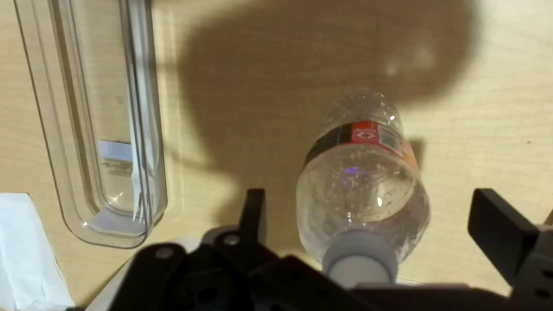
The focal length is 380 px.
1. For this image, determine the depth of the case located at (51, 170).
0.401 metres.
2. camera to the surface at (549, 231) distance pls
0.116 metres.
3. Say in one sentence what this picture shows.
A clear plastic bottle lies between the black fingers of a gripper on a light wood-like surface, with a clear plastic container and something white off to the left.
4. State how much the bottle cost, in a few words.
Can't tell from the photo.
5. In terms of distance from the camera, does the surface at (465, 234) exceed the surface at (101, 254)? (yes/no)
No.
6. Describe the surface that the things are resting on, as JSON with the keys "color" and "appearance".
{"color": "light tan", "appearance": "flat, with a wood-like grain"}
